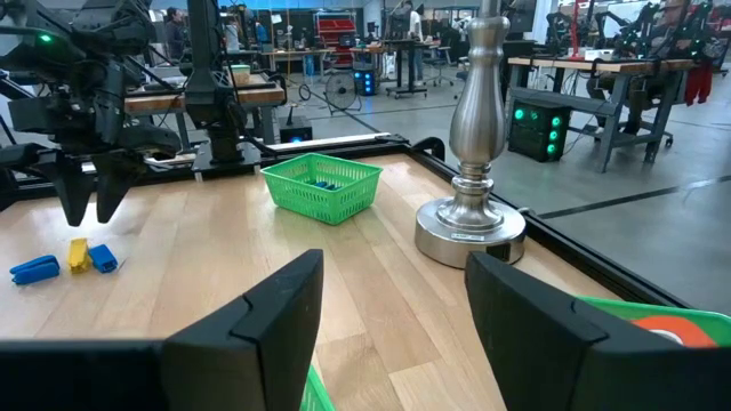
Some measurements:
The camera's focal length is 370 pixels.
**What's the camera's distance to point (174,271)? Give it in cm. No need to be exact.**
41 cm, roughly.

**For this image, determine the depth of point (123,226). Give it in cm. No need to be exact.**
About 52 cm from the camera.

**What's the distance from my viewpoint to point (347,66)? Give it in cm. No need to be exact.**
Around 461 cm.

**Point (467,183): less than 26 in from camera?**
Yes

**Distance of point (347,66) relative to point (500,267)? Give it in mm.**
Just about 4854 mm.

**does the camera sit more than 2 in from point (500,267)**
Yes

